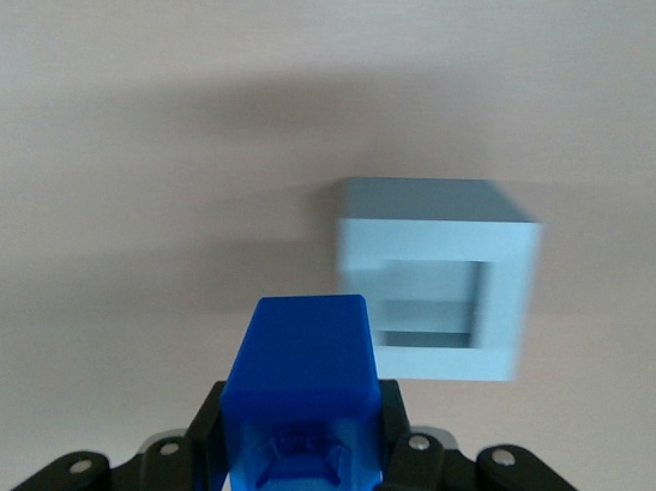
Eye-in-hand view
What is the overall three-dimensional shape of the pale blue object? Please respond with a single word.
Cube
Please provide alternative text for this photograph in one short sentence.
A pale blue cube with a recessed face rests on a light surface beyond a bright blue piece and black gripper parts.
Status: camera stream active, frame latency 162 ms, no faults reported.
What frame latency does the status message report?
162 ms
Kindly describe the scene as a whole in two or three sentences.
A pale blue cube with a recess in its front face sits on a plain, light-coloured surface marked by soft shadows. In the foreground, a bright blue piece stands between black mechanical parts fitted with silver-coloured screws.
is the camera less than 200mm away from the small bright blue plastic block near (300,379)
Yes.
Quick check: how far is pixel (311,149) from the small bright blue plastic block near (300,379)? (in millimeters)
The straight-line distance between pixel (311,149) and the small bright blue plastic block near (300,379) is 176mm.
